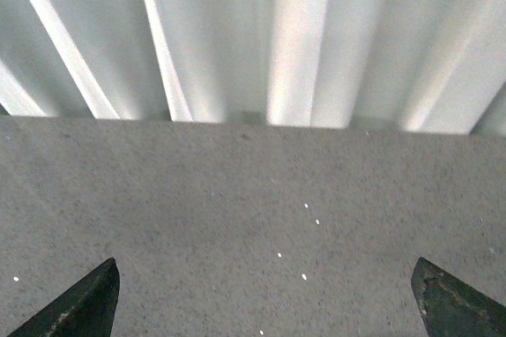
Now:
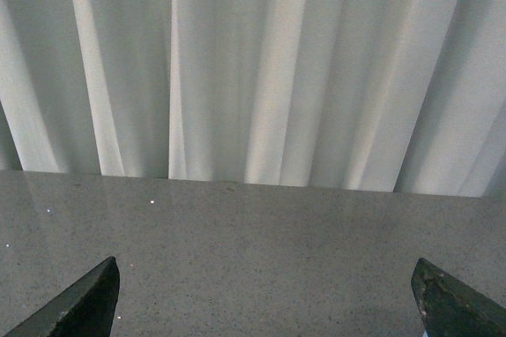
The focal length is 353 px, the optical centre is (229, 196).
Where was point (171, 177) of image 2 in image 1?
[174, 119]
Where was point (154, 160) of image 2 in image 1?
[152, 96]
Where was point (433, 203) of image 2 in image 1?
out of view
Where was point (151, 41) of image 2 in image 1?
out of view
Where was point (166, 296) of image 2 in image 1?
[155, 310]
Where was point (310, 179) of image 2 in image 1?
[354, 117]
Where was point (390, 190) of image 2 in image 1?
[467, 133]
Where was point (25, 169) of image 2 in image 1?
[11, 114]
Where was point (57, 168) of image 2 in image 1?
[43, 112]
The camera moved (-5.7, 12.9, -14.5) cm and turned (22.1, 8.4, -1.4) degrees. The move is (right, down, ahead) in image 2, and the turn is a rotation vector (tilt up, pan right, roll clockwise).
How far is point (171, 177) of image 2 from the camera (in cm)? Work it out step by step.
Same point in image 1: (174, 119)
Lens distortion: small
Corrected for the turn = (174, 119) rotated by (-22.1, -8.4, 1.4) degrees = (120, 255)
Shift in y = 255 - 177 = 78 px
Pixels from centre = 255 - 196 = 59 px
Depth = (focal length × move down - pixels from centre × move ahead) / shift = (353 × 12.9 - 59 × (-14.5)) / 78 = (4553.7 - (-855.5)) / 78 = 5409.2 / 78 = 69.3 cm
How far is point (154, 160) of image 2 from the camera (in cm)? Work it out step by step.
Same point in image 1: (152, 96)
Lens distortion: small
Corrected for the turn = (152, 96) rotated by (-22.1, -8.4, 1.4) degrees = (100, 231)
Shift in y = 231 - 160 = 71 px
Pixels from centre = 231 - 196 = 35 px
Depth = (focal length × move down - pixels from centre × move ahead) / shift = (353 × 12.9 - 35 × (-14.5)) / 71 = (4553.7 - (-507.5)) / 71 = 5061.2 / 71 = 71.3 cm
